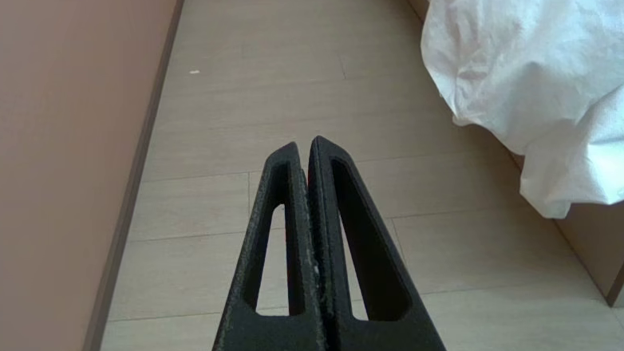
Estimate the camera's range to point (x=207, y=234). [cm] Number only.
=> 107.5
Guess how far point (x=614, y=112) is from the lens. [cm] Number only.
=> 52.8
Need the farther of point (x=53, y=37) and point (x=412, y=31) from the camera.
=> point (x=412, y=31)
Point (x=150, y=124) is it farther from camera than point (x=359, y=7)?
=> no
